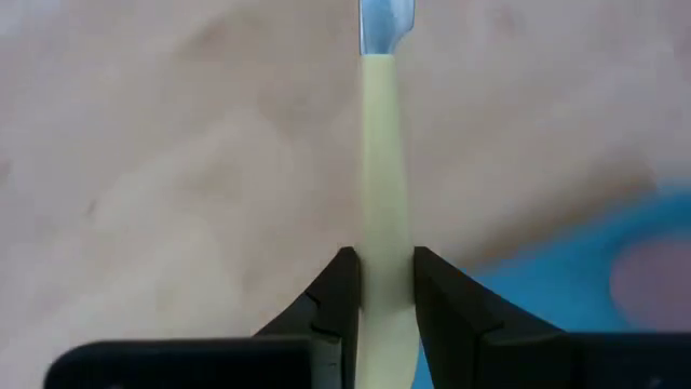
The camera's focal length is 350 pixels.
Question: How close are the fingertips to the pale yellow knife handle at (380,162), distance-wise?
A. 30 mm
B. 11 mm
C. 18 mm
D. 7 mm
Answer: A.

